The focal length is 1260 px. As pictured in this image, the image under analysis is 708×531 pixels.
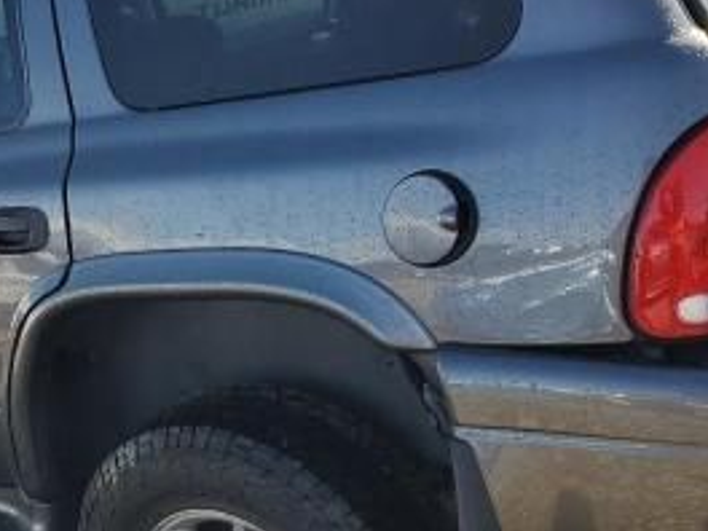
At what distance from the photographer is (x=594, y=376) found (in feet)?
6.64

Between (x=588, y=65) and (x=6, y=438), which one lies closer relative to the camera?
(x=588, y=65)

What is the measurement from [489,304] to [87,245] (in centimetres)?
79

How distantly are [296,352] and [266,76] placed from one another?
0.56 meters

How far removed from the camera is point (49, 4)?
8.14 ft

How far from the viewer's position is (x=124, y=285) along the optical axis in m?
2.32

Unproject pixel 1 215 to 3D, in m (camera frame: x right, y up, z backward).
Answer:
(-0.70, 0.10, -2.45)

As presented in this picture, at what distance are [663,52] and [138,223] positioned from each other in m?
0.94

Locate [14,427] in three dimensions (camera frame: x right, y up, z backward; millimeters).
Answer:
(-717, -344, -2600)

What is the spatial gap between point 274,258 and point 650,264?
2.01ft

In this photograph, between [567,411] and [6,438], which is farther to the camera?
[6,438]

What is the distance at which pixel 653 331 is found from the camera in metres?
2.01

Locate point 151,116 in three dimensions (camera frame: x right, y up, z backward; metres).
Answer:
(-0.38, 0.28, -2.36)

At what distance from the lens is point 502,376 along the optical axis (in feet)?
6.80

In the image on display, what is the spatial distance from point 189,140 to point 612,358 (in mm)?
830

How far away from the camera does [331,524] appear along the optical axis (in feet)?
7.35

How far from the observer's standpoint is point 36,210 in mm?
2424

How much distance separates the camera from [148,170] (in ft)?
7.59

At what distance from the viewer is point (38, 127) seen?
2.48m

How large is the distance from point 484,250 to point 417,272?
0.39ft

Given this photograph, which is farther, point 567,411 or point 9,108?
point 9,108
